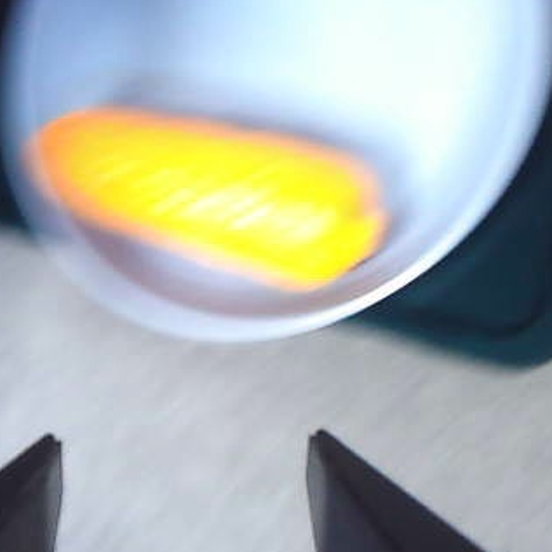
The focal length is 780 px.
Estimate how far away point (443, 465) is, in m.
0.269
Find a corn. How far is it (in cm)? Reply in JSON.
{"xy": [276, 209], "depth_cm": 25.3}
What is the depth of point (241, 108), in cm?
31.0
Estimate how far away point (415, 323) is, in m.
0.271
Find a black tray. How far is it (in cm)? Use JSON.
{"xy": [507, 298], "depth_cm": 26.1}
